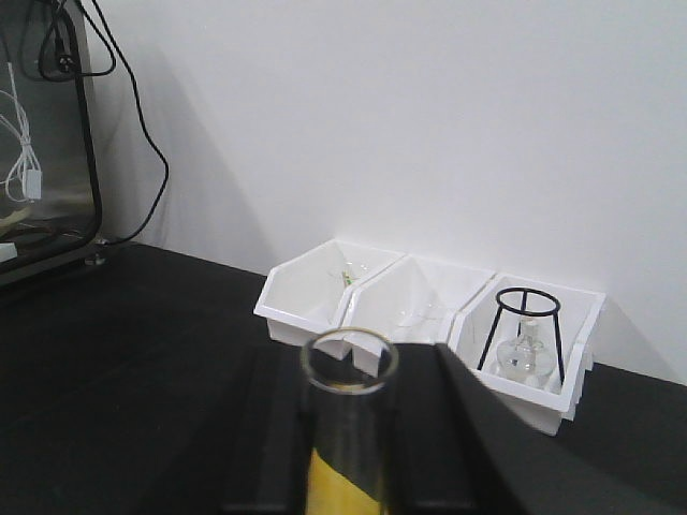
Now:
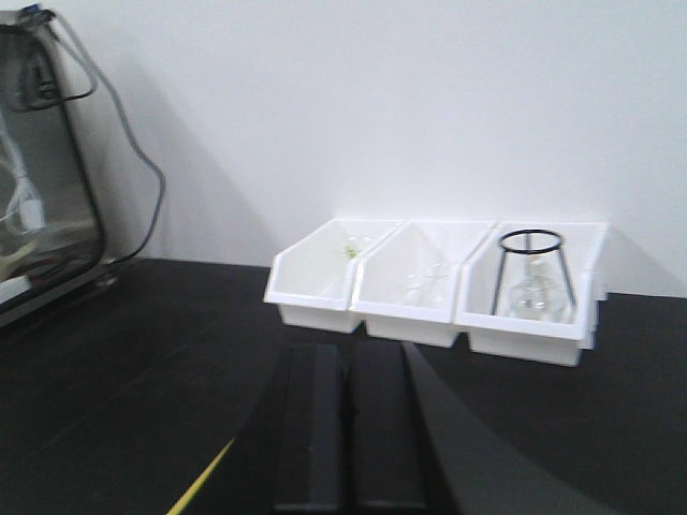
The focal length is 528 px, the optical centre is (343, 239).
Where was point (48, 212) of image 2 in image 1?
[46, 180]
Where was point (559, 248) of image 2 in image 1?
[555, 314]
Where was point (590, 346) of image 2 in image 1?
[571, 417]
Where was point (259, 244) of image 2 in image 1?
[255, 250]
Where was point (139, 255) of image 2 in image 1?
[133, 240]
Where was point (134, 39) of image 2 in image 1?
[163, 26]
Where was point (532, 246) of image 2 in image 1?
[529, 307]
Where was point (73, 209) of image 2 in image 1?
[72, 180]
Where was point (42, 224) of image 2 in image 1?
[39, 196]
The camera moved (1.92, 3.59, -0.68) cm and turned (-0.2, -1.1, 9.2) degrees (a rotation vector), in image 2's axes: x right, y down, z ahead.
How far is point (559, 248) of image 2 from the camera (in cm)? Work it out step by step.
In image 1: (555, 314)
Lens distortion: small
With the camera's turn undone = (555, 314) rotated by (0.2, 1.1, -9.2) degrees = (576, 277)
Shift in y = 277 - 248 = 29 px
Pixels from centre = 277 - 239 = 38 px
Depth = (focal length * move down - pixels from centre * move ahead) / shift = (528 * 3.59 - 38 * (-0.68)) / 29 = (1895.52 - (-25.84)) / 29 = 1921.36 / 29 = 66.3 cm
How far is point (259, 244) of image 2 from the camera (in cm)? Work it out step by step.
In image 1: (255, 250)
Lens distortion: small
With the camera's turn undone = (255, 250) rotated by (0.2, 1.1, -9.2) degrees = (268, 261)
Shift in y = 261 - 244 = 17 px
Pixels from centre = 261 - 239 = 22 px
Depth = (focal length * move down - pixels from centre * move ahead) / shift = (528 * 3.59 - 22 * (-0.68)) / 17 = (1895.52 - (-14.96)) / 17 = 1910.48 / 17 = 112.4 cm
